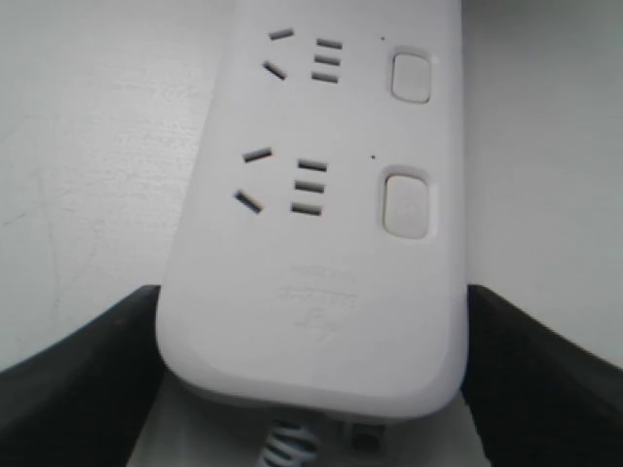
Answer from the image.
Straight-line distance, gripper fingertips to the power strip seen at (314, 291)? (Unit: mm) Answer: Something like 18 mm.
